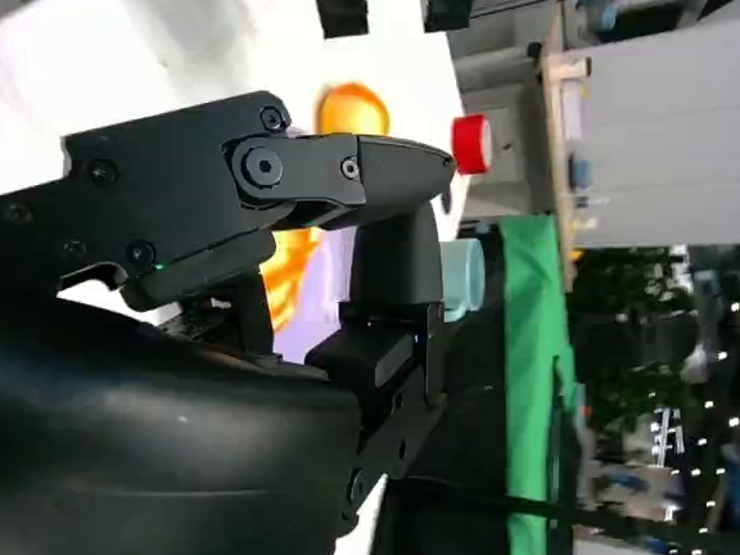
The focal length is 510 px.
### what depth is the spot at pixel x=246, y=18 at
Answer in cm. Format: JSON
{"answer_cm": 34.3}

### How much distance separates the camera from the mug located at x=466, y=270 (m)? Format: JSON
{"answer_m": 0.524}

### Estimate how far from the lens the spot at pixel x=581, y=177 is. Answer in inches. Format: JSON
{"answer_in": 94.2}

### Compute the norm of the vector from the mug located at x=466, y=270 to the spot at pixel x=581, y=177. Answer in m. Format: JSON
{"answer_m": 2.126}

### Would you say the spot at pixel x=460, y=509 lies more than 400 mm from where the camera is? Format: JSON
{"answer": true}

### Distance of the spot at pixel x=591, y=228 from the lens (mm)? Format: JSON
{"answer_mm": 2686}

